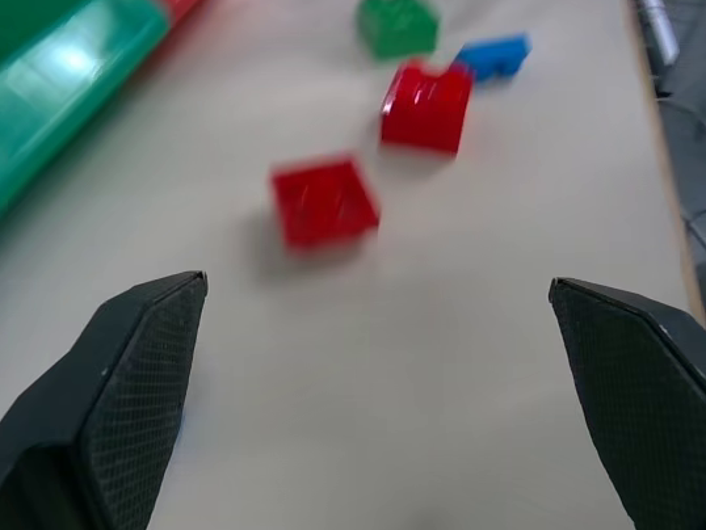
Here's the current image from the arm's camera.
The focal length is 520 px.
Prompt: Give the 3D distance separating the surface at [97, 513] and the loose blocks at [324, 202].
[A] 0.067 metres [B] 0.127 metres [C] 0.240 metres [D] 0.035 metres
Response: [B]

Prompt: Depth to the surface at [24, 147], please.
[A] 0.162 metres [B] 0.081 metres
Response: [A]

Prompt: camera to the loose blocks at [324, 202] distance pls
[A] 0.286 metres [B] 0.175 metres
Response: [B]

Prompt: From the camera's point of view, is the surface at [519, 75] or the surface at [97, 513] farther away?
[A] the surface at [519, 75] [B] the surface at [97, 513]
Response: [A]

